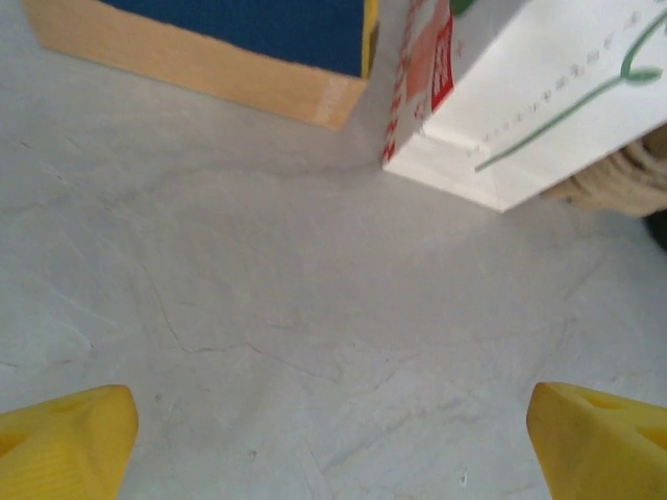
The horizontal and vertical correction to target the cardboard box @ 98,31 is five inches to the left and three inches up.
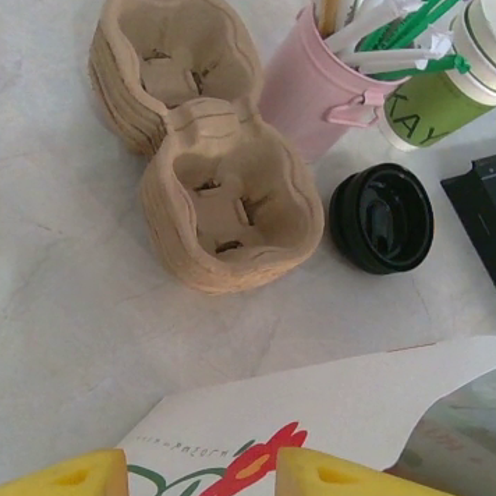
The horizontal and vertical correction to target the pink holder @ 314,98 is three inches to the right and zero inches up.
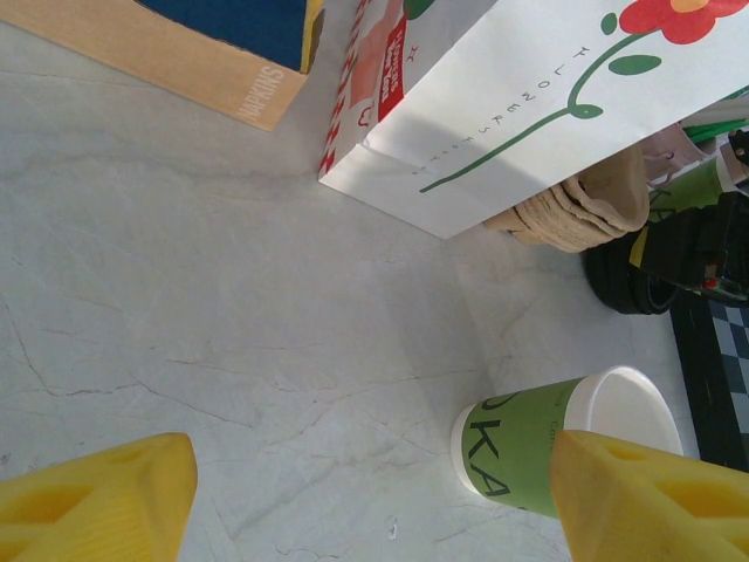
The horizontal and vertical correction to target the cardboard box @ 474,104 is two inches to the right and two inches up.
